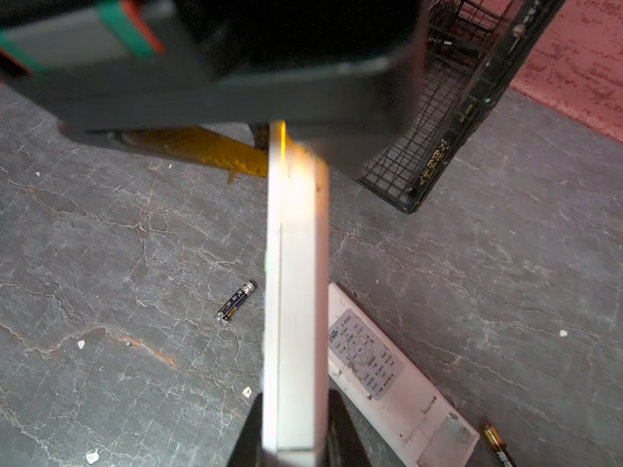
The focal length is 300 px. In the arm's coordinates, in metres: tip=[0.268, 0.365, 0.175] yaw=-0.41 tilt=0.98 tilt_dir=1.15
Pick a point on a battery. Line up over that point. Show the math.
Battery: pixel (244, 291)
Spot straight below the gripper: (285, 416)
Gap right in the image ≈ -0.036 m
Gap up in the image ≈ 0.091 m
Image right, in the arm's axes = (cos(yaw), sin(yaw)) = (cos(-0.41), sin(-0.41)) = (0.917, -0.399)
Image up, in the arm's axes = (-sin(yaw), cos(yaw)) = (0.399, 0.917)
Move = gap right × image right + gap up × image up = -0.036 × (0.917, -0.399) + 0.091 × (0.399, 0.917) = (0.003, 0.098) m
Target = tip + move = (0.268, 0.365) + (0.003, 0.098) = (0.271, 0.463) m
Distance to move = √(0.003² + 0.098²) = 0.098 m
Lined up before the move (within 0.02 m)? 0.098 ≥ 0.02, so no
